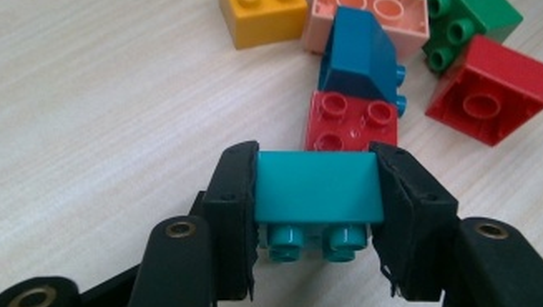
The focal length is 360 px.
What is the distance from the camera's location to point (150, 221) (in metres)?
0.12

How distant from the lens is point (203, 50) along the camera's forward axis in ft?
0.53

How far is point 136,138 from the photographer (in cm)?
13.9

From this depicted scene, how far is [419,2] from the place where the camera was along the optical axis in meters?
0.15

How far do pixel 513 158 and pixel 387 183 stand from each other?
0.10 meters

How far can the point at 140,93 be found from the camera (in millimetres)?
149

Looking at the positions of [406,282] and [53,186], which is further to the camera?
[53,186]

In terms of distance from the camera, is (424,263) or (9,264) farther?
(9,264)

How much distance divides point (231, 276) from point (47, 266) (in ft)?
0.25

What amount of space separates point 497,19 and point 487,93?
33 millimetres

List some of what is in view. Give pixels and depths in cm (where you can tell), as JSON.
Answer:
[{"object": "teal brick", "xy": [316, 190], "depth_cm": 8.7}, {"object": "dark blue sloped brick", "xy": [361, 58], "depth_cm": 12.3}, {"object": "pink brick", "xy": [366, 7]}, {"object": "red brick", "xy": [351, 121], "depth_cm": 12.6}, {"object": "green brick", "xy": [465, 9], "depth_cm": 14.2}, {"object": "yellow brick", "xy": [261, 0], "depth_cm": 14.9}]

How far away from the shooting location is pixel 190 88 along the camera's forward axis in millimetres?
151

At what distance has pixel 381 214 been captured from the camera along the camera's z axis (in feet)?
0.28

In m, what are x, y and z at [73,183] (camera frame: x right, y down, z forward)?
(-0.070, 0.011, 0.129)

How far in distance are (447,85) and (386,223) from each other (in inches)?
3.17

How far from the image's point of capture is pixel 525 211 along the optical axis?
0.445 ft

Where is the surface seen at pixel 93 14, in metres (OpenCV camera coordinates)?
(-0.081, -0.064, 0.167)

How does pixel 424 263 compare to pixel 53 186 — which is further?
pixel 53 186
